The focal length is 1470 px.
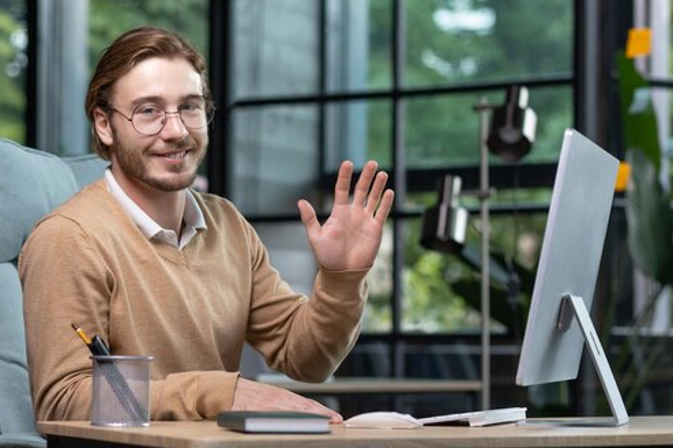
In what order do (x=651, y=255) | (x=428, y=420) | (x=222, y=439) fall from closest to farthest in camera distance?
(x=222, y=439), (x=428, y=420), (x=651, y=255)

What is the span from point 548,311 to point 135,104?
67 cm

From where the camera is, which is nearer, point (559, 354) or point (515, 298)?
point (559, 354)

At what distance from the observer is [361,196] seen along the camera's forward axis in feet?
6.95

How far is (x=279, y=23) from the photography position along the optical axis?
16.9 feet

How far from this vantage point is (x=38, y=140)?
5511mm

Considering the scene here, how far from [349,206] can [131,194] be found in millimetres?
356

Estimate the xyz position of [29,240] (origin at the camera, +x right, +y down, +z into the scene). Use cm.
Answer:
(-44, 2, 212)

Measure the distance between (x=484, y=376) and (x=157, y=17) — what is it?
7.75 feet

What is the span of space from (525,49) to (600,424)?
2.67m

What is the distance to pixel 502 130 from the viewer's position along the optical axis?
4172 mm

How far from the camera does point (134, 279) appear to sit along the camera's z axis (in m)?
2.14

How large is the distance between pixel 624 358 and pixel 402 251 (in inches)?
33.7

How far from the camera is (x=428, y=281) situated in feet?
15.6

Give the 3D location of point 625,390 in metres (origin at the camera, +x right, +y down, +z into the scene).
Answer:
(0.86, 0.49, 4.35)

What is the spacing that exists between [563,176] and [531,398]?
8.40 ft

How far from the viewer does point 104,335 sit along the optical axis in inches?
81.3

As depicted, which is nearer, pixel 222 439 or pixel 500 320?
pixel 222 439

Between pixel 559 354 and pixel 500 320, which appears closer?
pixel 559 354

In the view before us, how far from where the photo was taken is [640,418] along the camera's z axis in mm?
2335

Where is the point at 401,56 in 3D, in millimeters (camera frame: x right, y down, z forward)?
(214, -553, 4861)

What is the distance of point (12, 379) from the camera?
2309 millimetres

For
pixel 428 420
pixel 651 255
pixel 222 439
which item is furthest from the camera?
pixel 651 255
